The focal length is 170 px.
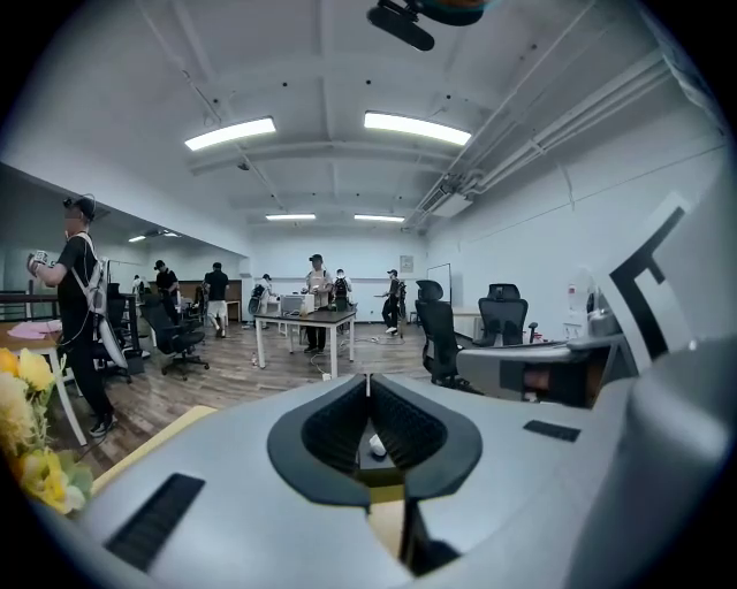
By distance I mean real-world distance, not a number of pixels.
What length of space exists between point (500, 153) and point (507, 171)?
1.820 ft

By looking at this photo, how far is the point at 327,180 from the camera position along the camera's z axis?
3.384 meters

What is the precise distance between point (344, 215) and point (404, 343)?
12.646 ft

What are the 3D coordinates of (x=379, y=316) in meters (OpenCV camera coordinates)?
(0.378, 0.821, 5.481)

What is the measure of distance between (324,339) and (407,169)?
12.164 feet

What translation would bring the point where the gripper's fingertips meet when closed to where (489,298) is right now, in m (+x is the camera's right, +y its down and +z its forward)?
(1.266, 0.023, 1.488)

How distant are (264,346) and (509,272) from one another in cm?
458.0

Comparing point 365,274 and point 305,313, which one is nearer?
point 305,313

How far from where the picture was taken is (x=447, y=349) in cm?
133.3

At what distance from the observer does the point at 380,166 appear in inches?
117.85

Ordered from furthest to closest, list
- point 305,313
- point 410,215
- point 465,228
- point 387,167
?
point 410,215 > point 465,228 > point 387,167 > point 305,313

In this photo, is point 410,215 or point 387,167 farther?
point 410,215

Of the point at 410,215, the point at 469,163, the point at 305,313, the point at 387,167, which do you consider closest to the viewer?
the point at 305,313

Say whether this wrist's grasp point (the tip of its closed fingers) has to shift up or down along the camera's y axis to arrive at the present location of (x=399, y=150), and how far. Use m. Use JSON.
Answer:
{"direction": "up", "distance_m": 2.417}

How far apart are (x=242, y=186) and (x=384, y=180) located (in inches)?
127.61

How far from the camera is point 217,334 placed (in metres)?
3.347

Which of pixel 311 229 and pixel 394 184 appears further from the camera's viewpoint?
pixel 311 229

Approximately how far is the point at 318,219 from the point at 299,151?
2536 mm

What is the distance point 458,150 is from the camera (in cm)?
235.4

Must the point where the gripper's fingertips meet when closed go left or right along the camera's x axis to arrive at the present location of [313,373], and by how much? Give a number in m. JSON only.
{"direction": "left", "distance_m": 0.710}

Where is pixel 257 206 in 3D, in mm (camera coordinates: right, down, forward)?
(-2828, -2184, 3790)

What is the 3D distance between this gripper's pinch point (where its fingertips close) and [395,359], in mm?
2821

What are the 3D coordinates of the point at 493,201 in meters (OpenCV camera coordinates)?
(2.395, -1.705, 2.681)

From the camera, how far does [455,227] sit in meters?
3.962

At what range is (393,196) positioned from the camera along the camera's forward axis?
13.251 feet

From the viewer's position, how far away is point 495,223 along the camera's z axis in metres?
2.691

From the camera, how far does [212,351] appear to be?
7.677 feet
